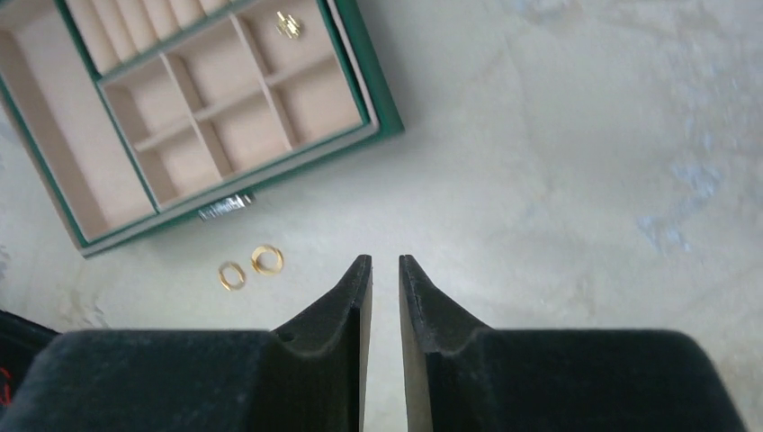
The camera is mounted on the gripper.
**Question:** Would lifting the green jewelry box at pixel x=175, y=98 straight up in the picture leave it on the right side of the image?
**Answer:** no

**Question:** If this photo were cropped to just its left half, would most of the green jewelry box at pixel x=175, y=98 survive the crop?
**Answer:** yes

